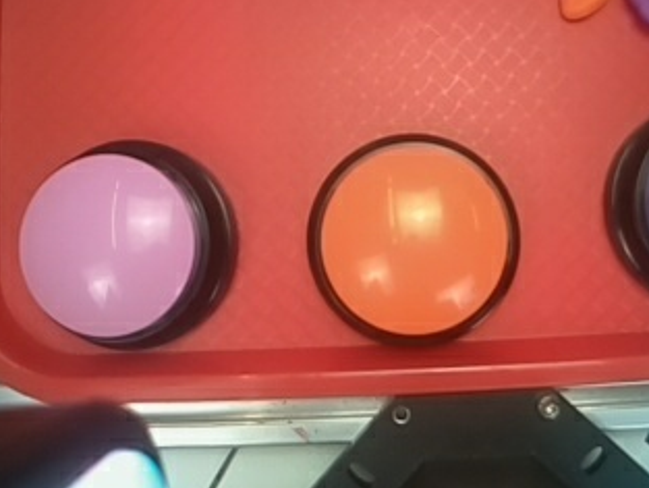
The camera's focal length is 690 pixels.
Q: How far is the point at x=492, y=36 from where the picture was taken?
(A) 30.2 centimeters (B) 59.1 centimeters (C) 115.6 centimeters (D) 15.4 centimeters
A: (A)
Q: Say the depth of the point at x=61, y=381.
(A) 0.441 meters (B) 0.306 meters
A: (B)
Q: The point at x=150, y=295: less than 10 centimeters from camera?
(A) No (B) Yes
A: (A)
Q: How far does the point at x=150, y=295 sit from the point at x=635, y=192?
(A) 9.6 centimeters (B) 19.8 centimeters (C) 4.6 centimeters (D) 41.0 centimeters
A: (B)
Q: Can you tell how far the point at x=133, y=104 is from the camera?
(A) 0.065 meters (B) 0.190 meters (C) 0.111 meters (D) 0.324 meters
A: (D)
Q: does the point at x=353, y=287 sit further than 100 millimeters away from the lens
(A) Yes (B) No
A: (A)
